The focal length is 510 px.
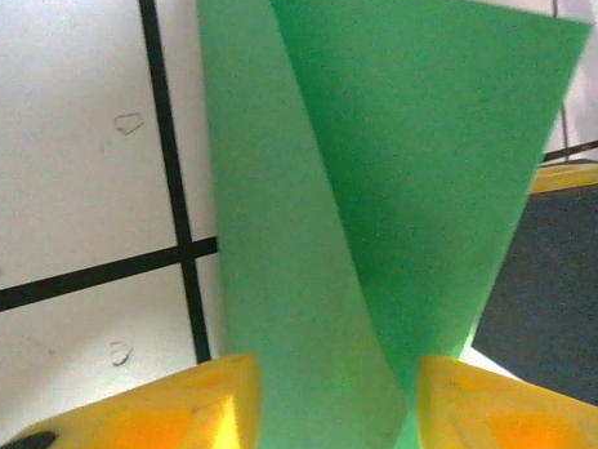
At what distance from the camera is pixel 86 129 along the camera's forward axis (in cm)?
10.4

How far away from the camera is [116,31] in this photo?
0.107 meters

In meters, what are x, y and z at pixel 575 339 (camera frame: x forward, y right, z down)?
(0.117, 0.065, 0.027)

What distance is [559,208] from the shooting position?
0.365 ft

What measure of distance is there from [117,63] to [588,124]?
0.785 ft

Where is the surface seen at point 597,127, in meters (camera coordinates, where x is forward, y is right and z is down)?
(0.260, 0.160, -0.052)

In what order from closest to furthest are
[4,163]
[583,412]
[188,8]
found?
[583,412], [4,163], [188,8]

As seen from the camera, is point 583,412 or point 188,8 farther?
point 188,8

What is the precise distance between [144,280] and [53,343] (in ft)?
0.069

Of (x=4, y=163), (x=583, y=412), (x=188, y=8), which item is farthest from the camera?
(x=188, y=8)

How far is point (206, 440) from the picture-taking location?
0.215 feet

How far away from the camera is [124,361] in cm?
11.2

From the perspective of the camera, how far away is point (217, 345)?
4.93 inches

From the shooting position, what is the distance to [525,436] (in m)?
0.073

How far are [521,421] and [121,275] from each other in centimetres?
8.1

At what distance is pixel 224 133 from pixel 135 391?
0.189 feet

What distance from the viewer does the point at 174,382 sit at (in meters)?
0.081

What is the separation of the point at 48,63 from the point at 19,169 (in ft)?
0.069

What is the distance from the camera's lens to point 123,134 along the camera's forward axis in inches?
4.28

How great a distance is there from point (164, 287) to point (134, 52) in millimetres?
51

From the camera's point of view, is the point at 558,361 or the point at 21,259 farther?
the point at 558,361

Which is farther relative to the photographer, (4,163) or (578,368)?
(578,368)

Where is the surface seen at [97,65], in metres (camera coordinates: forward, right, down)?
(0.105, -0.041, -0.033)
